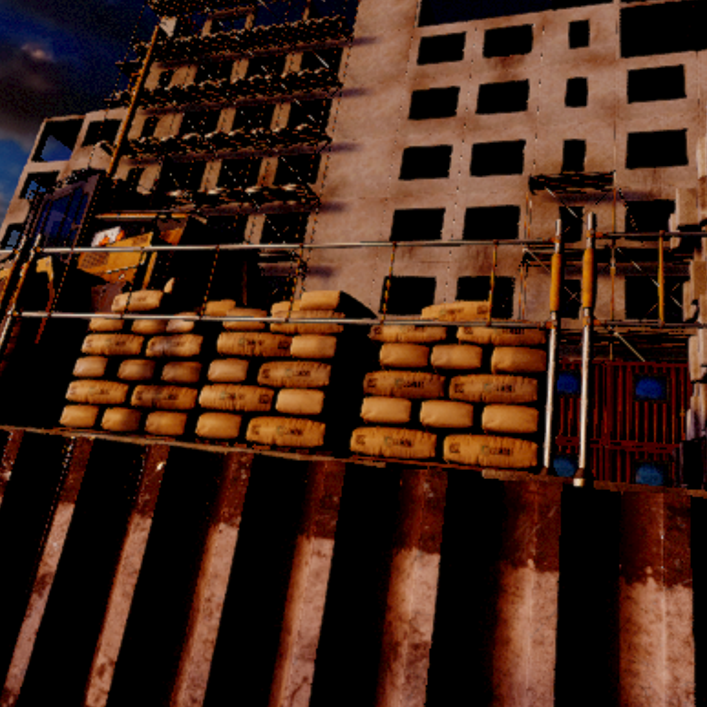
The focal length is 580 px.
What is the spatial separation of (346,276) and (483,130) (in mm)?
11082

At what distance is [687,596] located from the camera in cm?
214

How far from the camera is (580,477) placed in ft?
8.65

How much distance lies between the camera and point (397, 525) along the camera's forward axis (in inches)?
110

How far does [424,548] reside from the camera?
258 centimetres

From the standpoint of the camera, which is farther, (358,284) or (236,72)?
(236,72)

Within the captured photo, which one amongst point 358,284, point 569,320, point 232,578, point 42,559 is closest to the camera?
point 232,578

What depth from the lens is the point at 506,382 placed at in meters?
3.73

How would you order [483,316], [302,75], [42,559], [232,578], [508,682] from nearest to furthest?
[508,682] → [232,578] → [42,559] → [483,316] → [302,75]

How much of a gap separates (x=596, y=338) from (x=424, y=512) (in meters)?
24.7

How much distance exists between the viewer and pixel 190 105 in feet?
132

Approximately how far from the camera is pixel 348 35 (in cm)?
3666

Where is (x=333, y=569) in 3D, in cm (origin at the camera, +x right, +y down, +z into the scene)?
(-7, 97, 272)

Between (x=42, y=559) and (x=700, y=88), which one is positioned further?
(x=700, y=88)

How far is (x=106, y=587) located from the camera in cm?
329

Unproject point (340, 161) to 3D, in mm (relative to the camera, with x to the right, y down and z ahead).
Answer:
(-614, -11276, 34039)

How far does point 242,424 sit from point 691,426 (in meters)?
3.88

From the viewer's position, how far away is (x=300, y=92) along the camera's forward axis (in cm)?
3656

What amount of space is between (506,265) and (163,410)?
2563 centimetres

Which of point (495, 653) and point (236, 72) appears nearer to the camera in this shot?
point (495, 653)

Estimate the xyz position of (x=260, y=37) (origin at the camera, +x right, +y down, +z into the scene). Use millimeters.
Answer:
(-5935, -20756, 38328)

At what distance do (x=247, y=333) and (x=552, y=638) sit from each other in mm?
2971

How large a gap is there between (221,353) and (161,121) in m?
41.1
